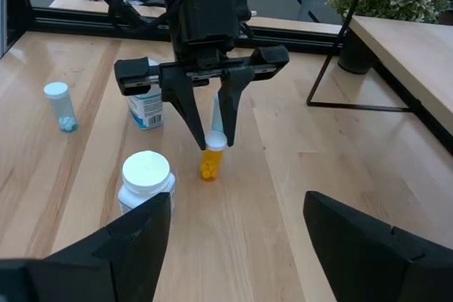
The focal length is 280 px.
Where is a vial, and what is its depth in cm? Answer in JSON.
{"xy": [56, 89], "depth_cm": 32.6}
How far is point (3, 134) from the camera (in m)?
0.348
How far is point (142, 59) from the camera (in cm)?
27.5
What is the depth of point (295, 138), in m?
0.406
